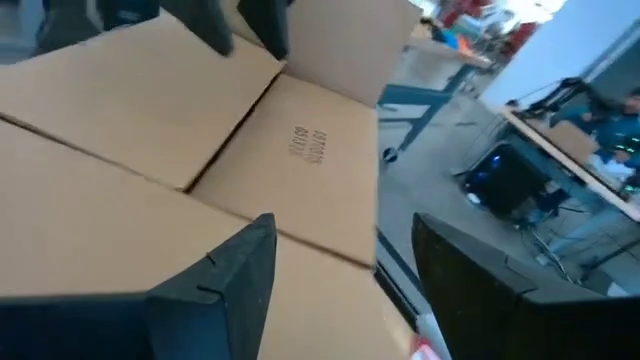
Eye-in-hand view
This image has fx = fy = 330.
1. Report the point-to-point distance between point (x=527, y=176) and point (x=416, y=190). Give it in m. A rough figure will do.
approx 1.0 m
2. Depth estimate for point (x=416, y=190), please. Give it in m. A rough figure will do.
Looks like 2.6 m.
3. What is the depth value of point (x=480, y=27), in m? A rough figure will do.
It's 2.0 m away.
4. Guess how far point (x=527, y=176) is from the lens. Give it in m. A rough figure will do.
About 2.8 m.
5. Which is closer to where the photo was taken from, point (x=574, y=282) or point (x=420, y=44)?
I'd say point (x=420, y=44).
